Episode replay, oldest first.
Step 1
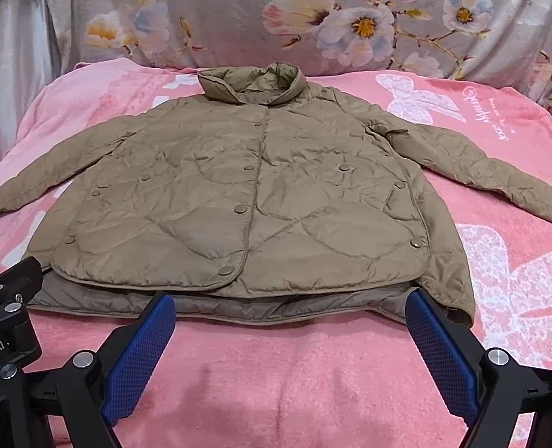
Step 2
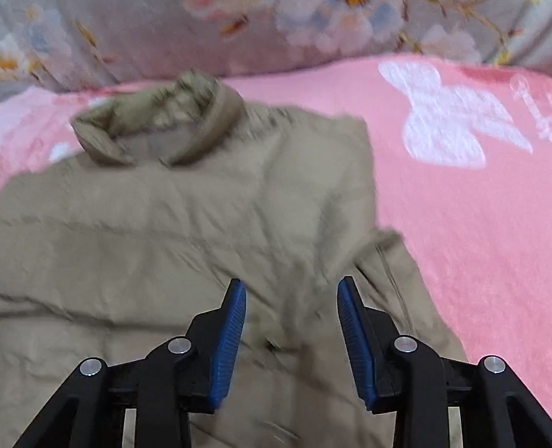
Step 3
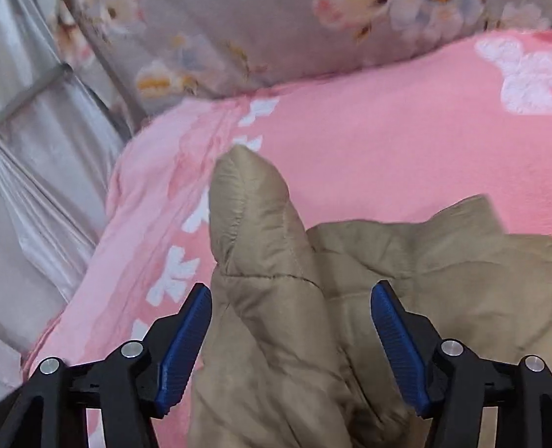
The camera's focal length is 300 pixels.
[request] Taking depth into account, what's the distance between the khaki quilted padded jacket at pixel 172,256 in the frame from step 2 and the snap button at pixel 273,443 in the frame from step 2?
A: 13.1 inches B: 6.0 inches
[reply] B
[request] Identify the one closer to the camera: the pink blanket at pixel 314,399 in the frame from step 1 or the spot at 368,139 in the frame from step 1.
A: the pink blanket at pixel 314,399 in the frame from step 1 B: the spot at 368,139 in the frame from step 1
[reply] A
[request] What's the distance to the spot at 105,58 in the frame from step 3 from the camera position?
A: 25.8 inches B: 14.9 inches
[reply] A
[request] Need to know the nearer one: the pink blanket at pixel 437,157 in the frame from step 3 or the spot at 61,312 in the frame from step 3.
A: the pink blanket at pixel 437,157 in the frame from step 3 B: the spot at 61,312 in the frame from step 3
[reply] A
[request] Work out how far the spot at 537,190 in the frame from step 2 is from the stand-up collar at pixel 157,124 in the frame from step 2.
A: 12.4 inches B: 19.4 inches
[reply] B
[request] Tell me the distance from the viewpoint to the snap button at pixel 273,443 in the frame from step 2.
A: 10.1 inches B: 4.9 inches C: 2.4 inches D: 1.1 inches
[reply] B
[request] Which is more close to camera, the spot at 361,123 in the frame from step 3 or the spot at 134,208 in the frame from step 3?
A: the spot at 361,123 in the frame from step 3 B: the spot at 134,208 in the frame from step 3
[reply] A
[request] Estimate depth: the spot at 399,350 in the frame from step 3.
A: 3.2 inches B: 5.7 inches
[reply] A
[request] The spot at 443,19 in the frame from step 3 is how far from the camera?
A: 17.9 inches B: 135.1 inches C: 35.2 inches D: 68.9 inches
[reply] A
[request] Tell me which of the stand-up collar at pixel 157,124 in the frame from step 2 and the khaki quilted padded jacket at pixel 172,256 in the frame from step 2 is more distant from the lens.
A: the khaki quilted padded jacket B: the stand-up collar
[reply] B
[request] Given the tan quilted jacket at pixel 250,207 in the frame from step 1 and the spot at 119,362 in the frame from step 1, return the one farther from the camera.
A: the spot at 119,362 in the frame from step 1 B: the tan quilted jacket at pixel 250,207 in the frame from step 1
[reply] B
